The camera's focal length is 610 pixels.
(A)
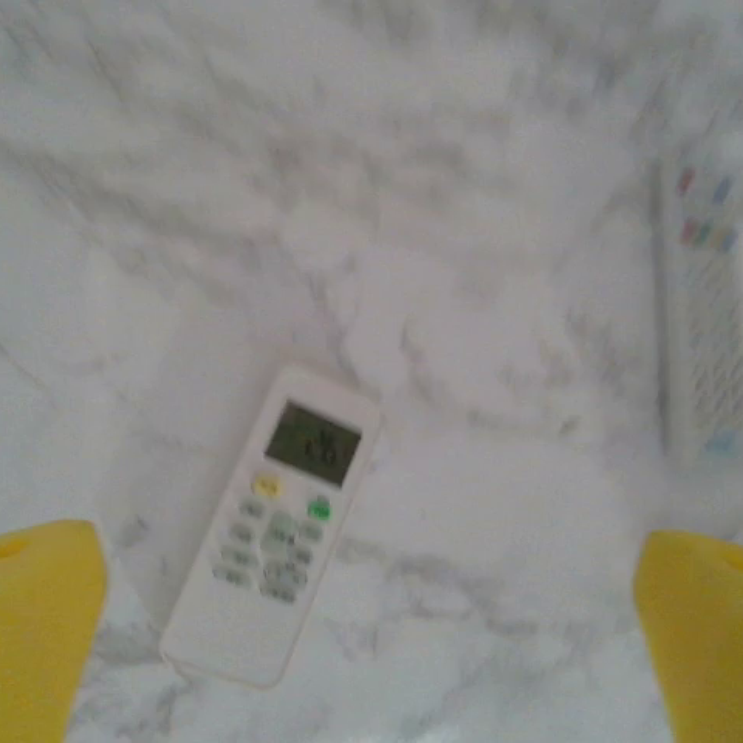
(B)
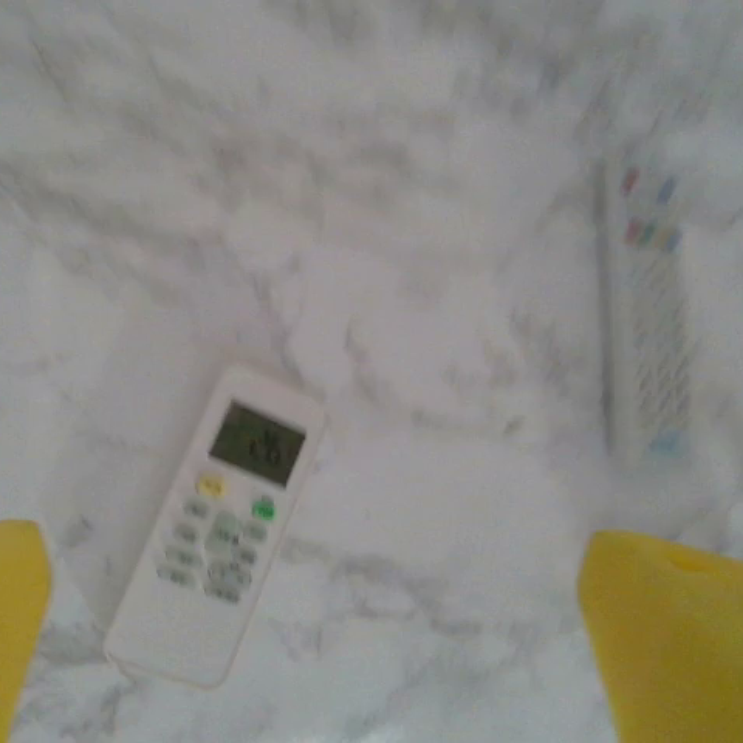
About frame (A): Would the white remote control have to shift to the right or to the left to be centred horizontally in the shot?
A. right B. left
A
